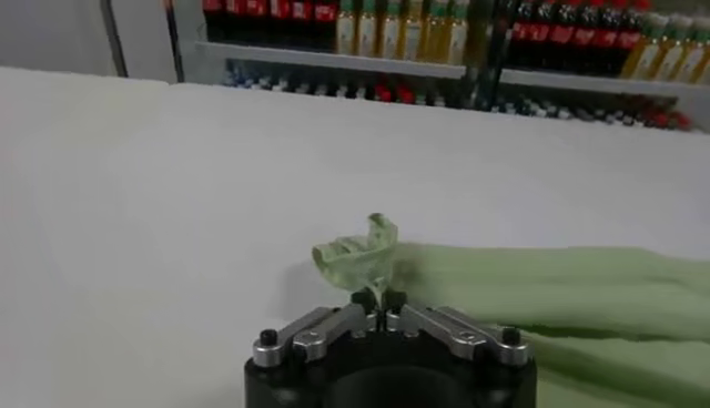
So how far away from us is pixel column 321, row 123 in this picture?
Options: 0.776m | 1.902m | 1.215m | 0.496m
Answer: 0.496m
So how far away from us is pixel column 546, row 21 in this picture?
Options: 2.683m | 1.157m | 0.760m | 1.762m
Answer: 1.157m
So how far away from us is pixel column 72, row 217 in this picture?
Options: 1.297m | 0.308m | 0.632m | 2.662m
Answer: 0.308m
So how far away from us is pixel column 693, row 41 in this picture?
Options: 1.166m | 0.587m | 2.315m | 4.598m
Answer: 1.166m
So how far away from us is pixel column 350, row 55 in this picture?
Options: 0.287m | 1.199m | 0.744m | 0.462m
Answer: 1.199m
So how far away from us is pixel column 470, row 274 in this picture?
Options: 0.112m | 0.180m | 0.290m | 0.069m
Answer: 0.290m
